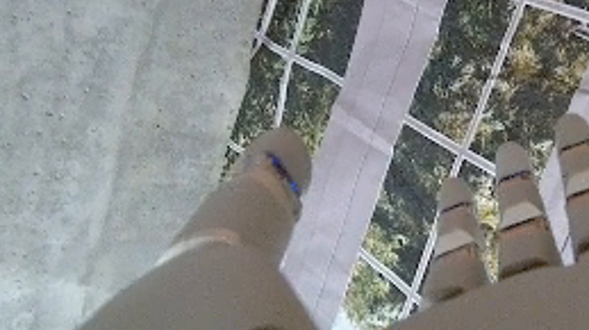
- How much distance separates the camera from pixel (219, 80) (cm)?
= 110.6
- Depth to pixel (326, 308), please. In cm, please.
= 83.0
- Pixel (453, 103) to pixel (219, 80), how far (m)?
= 0.579
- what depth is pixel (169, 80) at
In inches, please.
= 41.5
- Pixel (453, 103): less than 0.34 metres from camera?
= nope
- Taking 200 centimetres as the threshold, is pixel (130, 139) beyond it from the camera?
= nope
